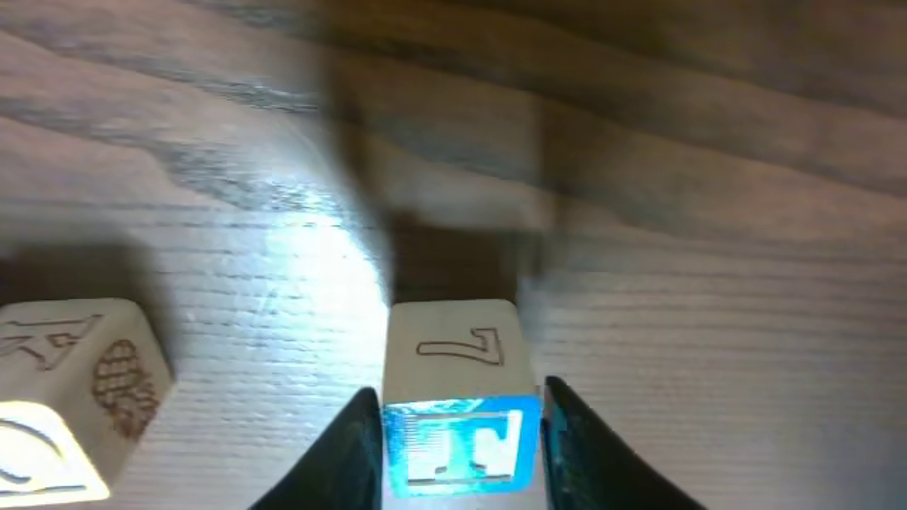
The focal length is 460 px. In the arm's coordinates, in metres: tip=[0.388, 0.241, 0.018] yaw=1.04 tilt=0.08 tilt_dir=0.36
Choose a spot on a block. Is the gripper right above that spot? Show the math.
Block: pixel (87, 380)
Going straight down, the gripper lands at: (448, 421)
Error right in the image ≈ -0.070 m
Error up in the image ≈ 0.011 m
Image right, in the arm's axes = (cos(yaw), sin(yaw)) = (cos(1.04), sin(1.04)) = (0.506, 0.862)
Image up, in the arm's axes = (-sin(yaw), cos(yaw)) = (-0.862, 0.506)
Move = error right × image right + error up × image up = -0.070 × (0.506, 0.862) + 0.011 × (-0.862, 0.506) = (-0.045, -0.055) m
Target = tip + move = (0.388, 0.241) + (-0.045, -0.055) = (0.343, 0.186) m
Length of the move = √((-0.045)² + (-0.055)²) = 0.071 m
Lined up (within 0.02 m)? 0.071 ≥ 0.02, so no
